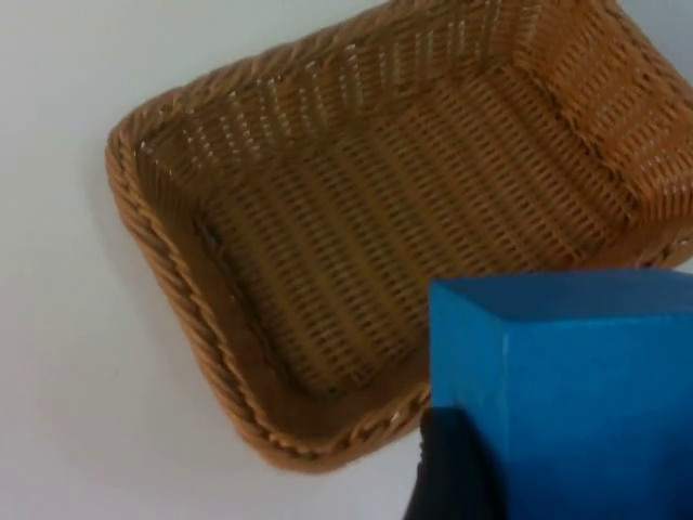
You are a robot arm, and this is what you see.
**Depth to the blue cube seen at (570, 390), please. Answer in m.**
~0.093 m

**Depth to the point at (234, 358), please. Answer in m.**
~0.285 m

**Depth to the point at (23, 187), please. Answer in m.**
~0.372 m

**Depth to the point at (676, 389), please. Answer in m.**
~0.095 m

